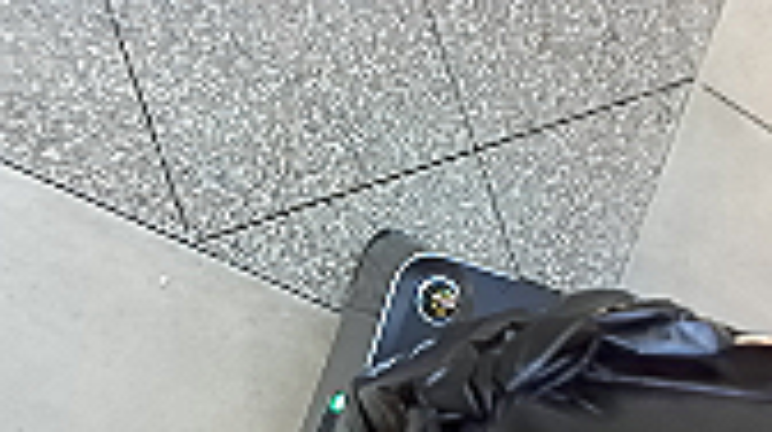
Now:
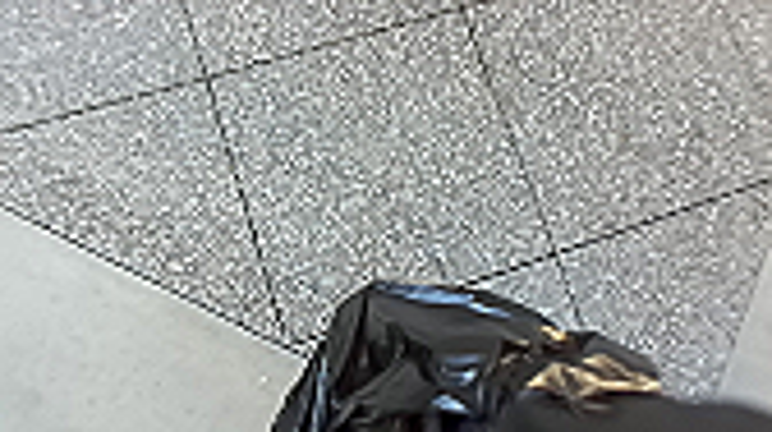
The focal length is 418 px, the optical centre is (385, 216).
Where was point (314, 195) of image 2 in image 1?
[218, 79]
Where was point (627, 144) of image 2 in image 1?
[546, 43]
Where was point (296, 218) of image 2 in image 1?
[198, 103]
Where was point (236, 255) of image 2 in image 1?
[127, 142]
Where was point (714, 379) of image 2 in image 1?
[617, 269]
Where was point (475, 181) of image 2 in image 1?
[397, 71]
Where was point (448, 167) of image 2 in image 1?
[367, 56]
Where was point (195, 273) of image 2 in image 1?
[77, 162]
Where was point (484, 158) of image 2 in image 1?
[406, 48]
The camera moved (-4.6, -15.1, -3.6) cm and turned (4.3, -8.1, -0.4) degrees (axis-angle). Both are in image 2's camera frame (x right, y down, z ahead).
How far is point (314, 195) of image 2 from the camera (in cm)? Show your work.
Same point in image 1: (218, 79)
Lens distortion: small
Without the rotation = (218, 79) rotated by (-4.3, 8.1, 0.4) degrees = (287, 117)
Parallax in y = 117 - 195 = -78 px
Pixels from centre = 117 - 216 = -99 px
Depth = (focal length * move down - pixels from centre * move ahead) / parallax = (418 * (-15.1) - (-99) * (-3.6)) / (-78) = (-6311.8 - 356.4) / (-78) = -6668.2 / (-78) = 85.5 cm
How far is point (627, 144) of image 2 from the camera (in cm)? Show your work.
Same point in image 1: (546, 43)
Lens distortion: small
Without the rotation = (546, 43) rotated by (-4.3, 8.1, 0.4) degrees = (614, 70)
Parallax in y = 70 - 144 = -74 px
Pixels from centre = 70 - 216 = -146 px
Depth = (focal length * move down - pixels from centre * move ahead) / parallax = (418 * (-15.1) - (-146) * (-3.6)) / (-74) = (-6311.8 - 525.6) / (-74) = -6837.4 / (-74) = 92.4 cm
